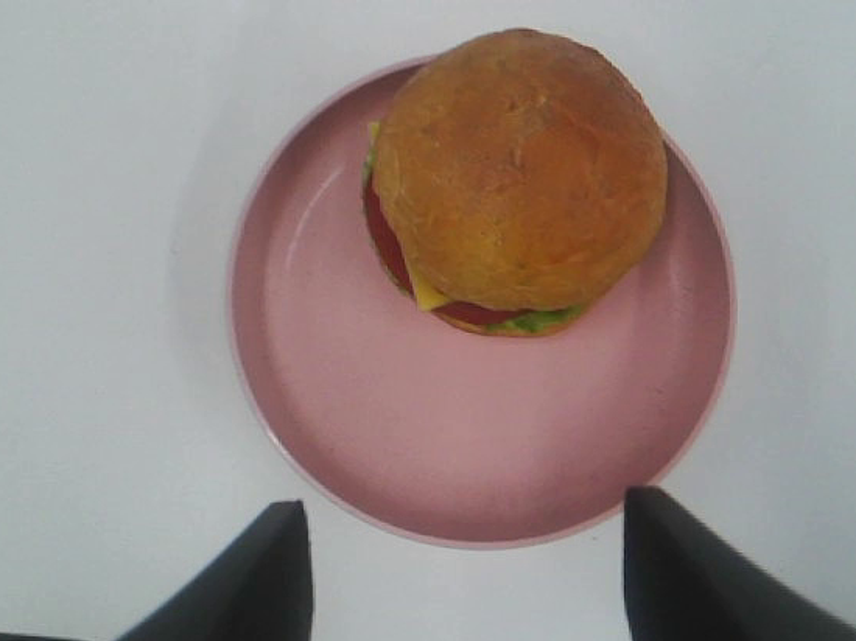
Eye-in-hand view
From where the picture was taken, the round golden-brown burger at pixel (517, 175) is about twenty-five centimetres away.
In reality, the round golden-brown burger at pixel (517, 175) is eleven centimetres wide.
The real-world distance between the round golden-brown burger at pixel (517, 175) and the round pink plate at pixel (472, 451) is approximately thirteen centimetres.
